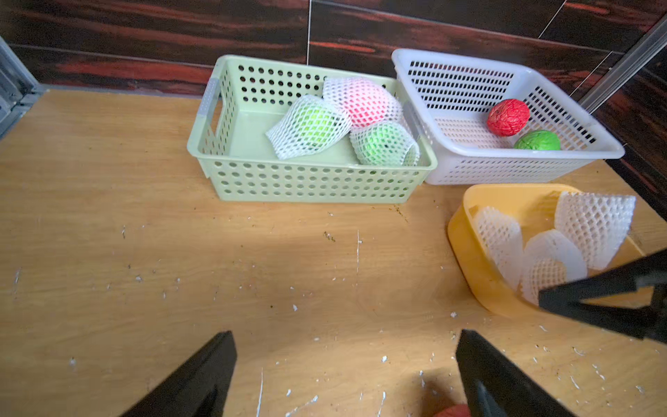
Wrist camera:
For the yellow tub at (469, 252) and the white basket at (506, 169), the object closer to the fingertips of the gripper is the yellow tub.
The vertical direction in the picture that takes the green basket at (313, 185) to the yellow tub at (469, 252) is down.
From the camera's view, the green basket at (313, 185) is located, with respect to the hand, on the left.
